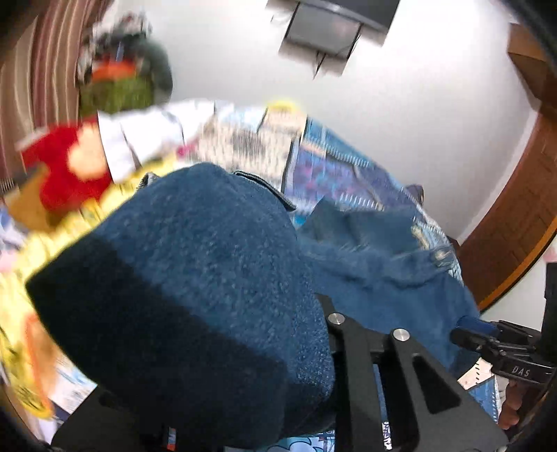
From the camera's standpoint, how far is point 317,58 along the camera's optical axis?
1018 mm

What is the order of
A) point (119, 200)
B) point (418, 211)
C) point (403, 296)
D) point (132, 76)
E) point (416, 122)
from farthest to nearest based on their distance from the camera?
1. point (416, 122)
2. point (132, 76)
3. point (418, 211)
4. point (119, 200)
5. point (403, 296)

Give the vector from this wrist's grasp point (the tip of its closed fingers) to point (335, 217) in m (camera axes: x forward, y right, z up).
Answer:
(0.185, 0.085, 0.045)

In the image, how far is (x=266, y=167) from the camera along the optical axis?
1.609ft

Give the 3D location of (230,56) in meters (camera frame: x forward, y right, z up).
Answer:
(1.052, -0.317, 1.090)

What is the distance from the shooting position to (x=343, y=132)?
132.3 cm

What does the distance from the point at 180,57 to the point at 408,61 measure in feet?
5.06

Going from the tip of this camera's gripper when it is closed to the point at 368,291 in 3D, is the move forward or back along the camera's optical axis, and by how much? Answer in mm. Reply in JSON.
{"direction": "forward", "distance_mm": 115}

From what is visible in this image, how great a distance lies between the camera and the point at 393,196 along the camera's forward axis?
535 millimetres

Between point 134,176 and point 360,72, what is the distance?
53.65 inches

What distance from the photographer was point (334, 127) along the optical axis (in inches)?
51.72

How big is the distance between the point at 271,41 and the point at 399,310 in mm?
1469

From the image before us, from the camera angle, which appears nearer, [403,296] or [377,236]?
[403,296]

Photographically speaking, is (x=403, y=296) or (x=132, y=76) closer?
(x=403, y=296)

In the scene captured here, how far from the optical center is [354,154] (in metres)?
0.67

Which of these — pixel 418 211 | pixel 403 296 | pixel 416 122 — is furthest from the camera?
pixel 416 122

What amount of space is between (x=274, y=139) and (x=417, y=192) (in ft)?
4.40

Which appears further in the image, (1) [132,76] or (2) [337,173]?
(1) [132,76]

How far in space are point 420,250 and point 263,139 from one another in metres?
0.47

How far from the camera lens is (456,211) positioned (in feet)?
5.08

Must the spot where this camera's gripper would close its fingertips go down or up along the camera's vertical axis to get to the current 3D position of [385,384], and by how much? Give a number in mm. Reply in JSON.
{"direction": "down", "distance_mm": 26}

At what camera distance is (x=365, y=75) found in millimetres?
1037

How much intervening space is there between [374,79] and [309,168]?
1.07 metres

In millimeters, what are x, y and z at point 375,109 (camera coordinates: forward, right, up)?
(1173, 639, 764)

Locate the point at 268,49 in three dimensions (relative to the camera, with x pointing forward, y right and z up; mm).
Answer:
(1009, -68, 1098)

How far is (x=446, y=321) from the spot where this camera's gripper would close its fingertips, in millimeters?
291

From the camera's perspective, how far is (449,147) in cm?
120.2
